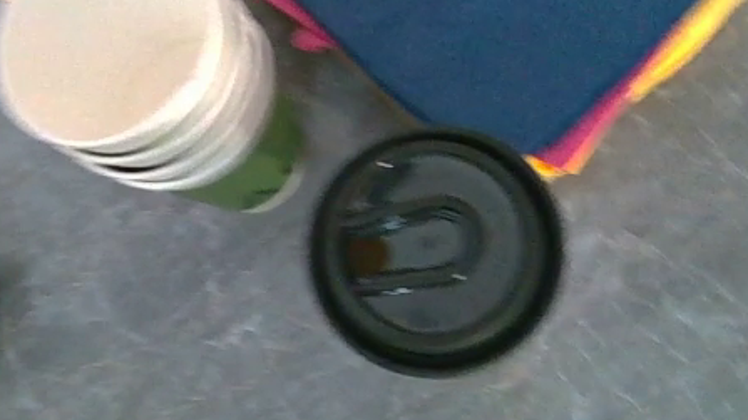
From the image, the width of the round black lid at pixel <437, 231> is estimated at 8.3 cm.
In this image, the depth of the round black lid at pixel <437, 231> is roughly 21.8 cm.
